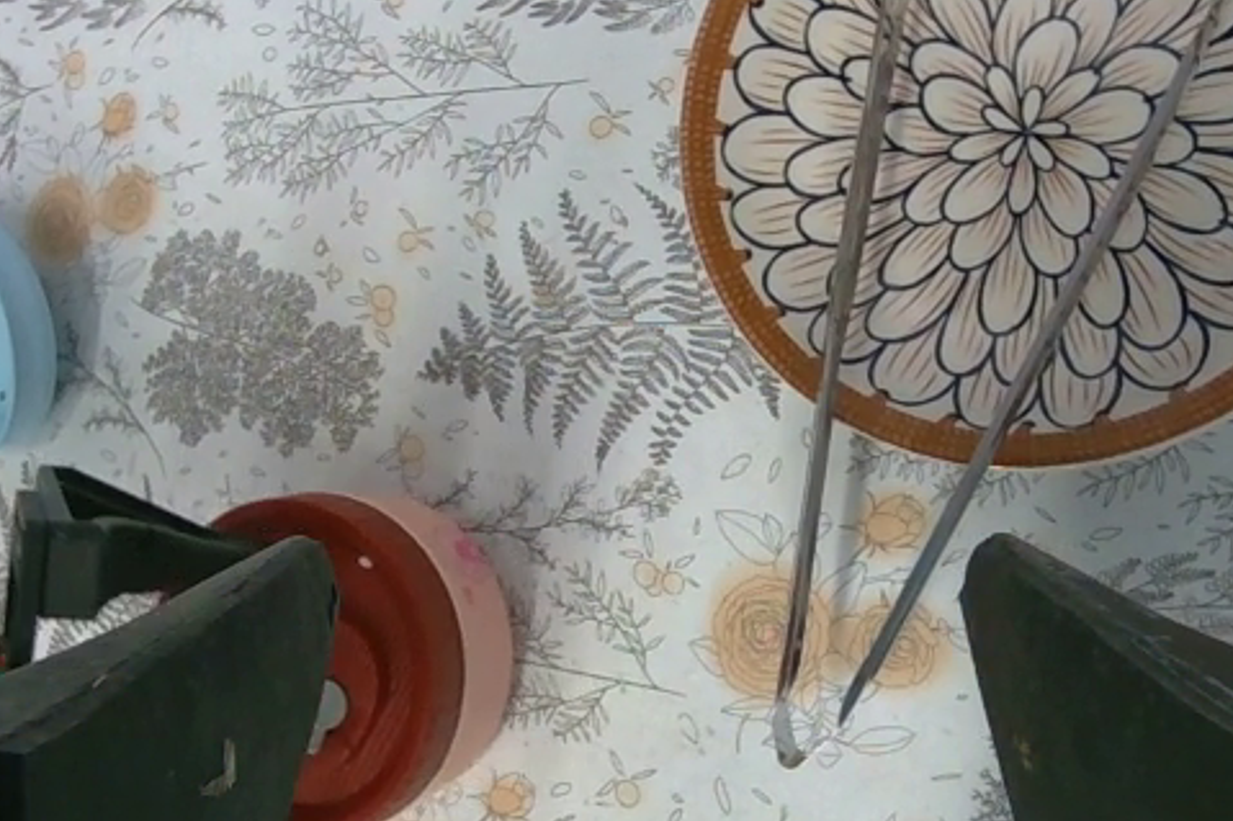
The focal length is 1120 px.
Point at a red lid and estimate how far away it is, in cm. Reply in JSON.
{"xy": [397, 629], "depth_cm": 35.0}
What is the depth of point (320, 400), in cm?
44.1
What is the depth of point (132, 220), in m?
0.479
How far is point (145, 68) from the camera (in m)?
0.480
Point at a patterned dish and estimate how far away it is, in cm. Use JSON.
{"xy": [1056, 9], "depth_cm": 33.7}
